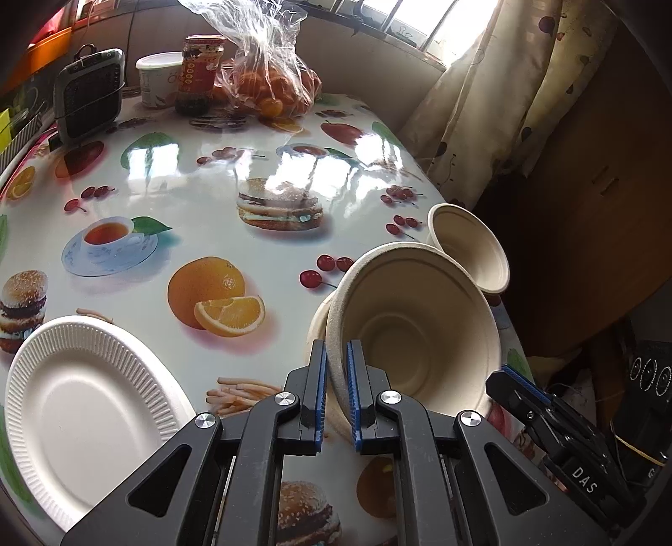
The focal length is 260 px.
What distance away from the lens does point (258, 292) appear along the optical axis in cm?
20.4

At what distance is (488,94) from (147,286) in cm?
67.1

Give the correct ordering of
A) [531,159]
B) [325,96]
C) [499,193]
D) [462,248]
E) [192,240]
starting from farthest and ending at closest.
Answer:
[499,193] > [531,159] > [325,96] > [462,248] > [192,240]

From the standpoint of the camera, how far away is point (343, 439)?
0.549 ft

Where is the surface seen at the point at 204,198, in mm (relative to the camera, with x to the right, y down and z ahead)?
(-132, -84, 229)

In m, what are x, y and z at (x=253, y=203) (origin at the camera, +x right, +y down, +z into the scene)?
(-0.083, -0.080, 0.249)

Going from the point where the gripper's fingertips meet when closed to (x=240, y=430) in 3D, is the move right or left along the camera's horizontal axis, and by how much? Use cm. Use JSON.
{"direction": "left", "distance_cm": 2.9}

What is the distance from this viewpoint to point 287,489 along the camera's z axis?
13.3 cm

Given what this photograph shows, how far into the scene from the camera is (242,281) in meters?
0.20

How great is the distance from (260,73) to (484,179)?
1.714 feet

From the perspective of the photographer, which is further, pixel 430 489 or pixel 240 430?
pixel 240 430

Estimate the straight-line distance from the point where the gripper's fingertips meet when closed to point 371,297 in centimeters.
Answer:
4.6

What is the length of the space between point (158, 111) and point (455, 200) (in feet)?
2.13

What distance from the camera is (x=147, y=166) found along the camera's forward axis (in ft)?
0.72

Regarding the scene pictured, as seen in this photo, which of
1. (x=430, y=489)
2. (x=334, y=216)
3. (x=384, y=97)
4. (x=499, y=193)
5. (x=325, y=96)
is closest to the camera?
(x=430, y=489)

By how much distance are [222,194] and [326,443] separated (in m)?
0.25

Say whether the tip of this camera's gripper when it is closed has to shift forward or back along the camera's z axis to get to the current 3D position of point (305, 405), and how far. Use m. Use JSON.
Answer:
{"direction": "back", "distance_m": 0.053}

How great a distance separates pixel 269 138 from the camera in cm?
32.4

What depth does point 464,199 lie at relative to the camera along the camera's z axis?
54.8 cm

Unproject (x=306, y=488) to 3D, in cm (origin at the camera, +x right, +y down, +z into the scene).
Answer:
(-2.0, 14.5, 13.8)

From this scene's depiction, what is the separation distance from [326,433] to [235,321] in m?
0.11

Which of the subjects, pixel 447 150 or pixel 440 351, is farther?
pixel 447 150

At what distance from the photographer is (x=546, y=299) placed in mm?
702

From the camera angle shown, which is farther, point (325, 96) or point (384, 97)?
point (384, 97)

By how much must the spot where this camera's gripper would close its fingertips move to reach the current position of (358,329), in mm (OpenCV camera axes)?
(16, -4, 32)

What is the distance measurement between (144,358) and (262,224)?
0.535 feet

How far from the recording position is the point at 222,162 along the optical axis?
265 millimetres
